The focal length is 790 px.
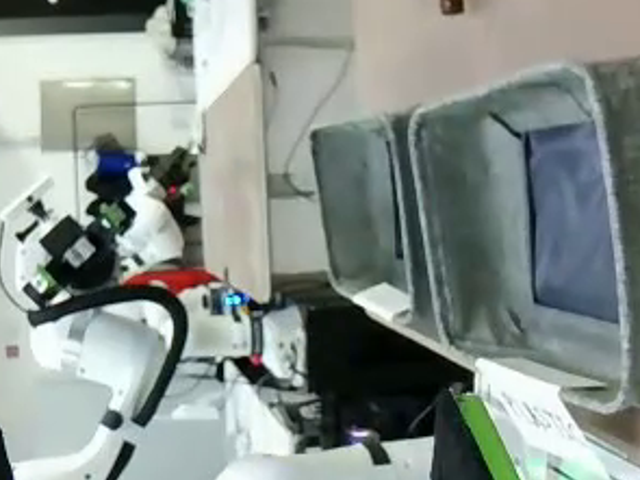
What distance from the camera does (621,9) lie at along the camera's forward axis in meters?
0.523

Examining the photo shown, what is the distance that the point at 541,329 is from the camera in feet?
2.026

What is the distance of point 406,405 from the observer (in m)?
1.857

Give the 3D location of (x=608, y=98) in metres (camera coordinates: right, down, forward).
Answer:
(0.161, -0.076, 0.414)

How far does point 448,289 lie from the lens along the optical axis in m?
0.657

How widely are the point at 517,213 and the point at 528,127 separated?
0.075 meters

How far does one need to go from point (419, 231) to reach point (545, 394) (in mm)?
243

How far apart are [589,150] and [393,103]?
0.415 m

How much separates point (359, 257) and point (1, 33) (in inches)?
168.49

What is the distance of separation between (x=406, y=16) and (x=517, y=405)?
1.608 feet

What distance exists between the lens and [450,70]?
2.624 ft

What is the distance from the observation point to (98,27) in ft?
14.900

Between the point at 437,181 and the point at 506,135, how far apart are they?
0.225ft

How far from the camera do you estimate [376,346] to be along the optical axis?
178.2cm

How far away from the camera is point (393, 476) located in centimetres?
86.7

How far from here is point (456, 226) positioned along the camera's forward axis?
657 mm

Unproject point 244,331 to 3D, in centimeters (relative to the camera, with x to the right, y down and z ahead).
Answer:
(-16.7, 20.4, 176.0)

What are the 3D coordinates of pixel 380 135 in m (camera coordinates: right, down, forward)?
(0.067, -0.112, 0.852)
